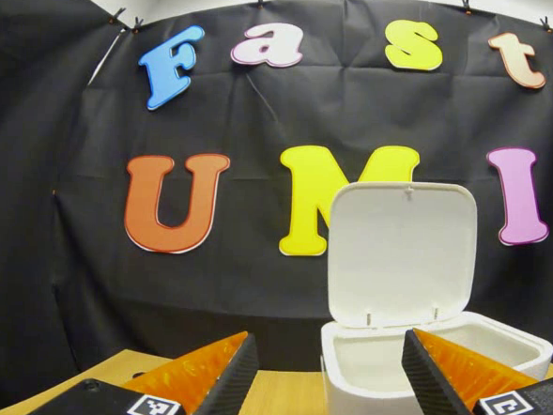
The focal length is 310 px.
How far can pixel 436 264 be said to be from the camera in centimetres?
31.4

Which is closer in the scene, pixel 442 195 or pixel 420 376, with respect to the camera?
pixel 420 376

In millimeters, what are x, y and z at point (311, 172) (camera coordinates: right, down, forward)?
(82, -96, 707)

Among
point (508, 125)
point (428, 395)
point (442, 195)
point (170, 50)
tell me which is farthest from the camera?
point (170, 50)

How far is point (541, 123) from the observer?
571mm

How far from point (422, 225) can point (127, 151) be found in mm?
788

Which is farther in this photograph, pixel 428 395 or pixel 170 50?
pixel 170 50

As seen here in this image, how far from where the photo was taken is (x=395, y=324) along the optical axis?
31.5 cm

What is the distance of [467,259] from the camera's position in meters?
0.308

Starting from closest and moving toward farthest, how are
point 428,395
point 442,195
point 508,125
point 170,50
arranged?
point 428,395
point 442,195
point 508,125
point 170,50

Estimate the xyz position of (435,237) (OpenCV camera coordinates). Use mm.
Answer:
(185, 40, 314)

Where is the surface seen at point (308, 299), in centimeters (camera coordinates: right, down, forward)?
(6.7, 23.8, 64.8)

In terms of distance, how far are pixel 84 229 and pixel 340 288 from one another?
71.8cm

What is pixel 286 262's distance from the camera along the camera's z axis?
0.674 metres

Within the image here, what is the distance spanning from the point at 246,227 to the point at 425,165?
0.473m

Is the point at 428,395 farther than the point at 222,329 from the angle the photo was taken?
No

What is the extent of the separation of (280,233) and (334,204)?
1.223 ft

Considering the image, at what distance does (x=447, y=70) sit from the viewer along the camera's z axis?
70.1cm

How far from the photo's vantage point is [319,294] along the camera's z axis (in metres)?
0.647

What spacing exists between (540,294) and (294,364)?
2.221 ft

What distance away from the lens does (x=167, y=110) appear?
0.798 metres

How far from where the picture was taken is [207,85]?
797mm

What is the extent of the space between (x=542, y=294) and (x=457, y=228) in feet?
1.846
